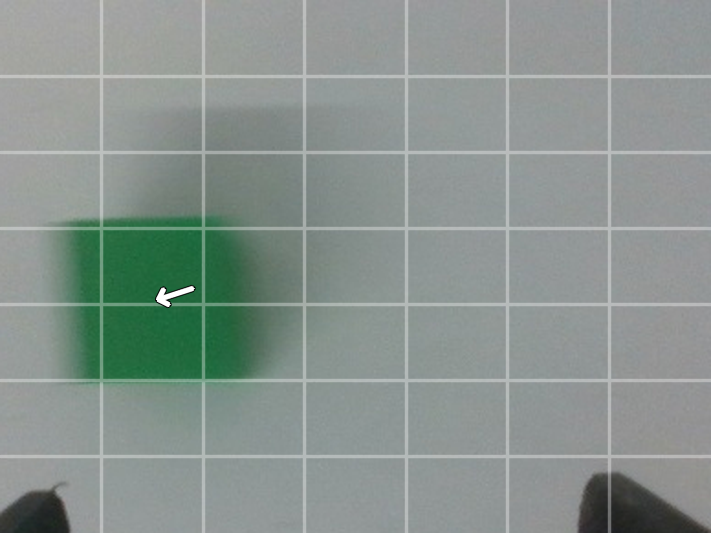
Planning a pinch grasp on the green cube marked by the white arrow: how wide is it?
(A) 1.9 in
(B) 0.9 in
A

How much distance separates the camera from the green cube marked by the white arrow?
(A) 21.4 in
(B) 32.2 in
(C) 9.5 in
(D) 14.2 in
C

